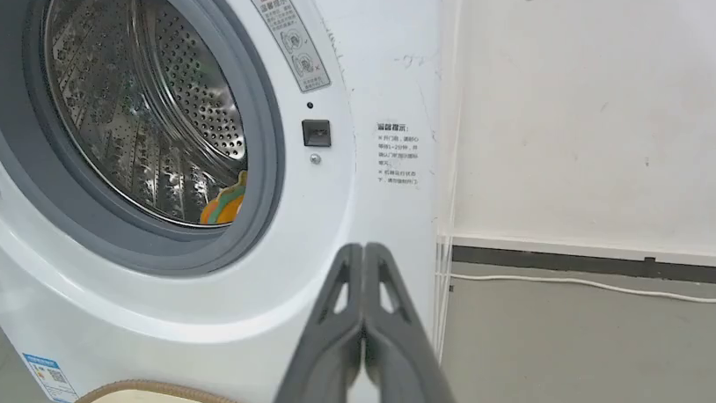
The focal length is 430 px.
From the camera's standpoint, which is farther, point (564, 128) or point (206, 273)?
point (564, 128)

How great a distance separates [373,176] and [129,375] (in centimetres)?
47.0

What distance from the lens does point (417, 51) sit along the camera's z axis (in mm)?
285

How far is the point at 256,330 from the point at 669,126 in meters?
0.76

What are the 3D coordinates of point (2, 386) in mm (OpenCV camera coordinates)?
(-661, 342, 744)

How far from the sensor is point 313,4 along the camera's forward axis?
304mm

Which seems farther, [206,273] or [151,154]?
[151,154]

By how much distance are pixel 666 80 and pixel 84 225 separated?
0.89m

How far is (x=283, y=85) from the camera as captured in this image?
0.34 m

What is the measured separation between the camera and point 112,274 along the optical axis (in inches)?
19.70

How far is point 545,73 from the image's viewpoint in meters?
0.76

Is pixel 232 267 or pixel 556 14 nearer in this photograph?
pixel 232 267

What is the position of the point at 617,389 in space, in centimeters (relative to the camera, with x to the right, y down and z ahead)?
(40.7, 29.6, 65.6)

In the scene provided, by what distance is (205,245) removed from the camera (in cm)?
45.0

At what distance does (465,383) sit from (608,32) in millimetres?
617

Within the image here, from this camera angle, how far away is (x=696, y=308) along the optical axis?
78.7 centimetres

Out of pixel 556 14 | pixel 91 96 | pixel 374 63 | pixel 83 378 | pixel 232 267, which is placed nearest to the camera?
pixel 374 63

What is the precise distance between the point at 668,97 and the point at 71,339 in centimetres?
99.0

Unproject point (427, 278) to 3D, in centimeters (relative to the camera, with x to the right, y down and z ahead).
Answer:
(5.8, 6.5, 36.1)

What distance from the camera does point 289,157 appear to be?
1.204ft

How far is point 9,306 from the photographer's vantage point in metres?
0.56

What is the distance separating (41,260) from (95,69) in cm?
24.4

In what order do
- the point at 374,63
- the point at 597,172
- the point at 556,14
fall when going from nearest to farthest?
the point at 374,63, the point at 556,14, the point at 597,172
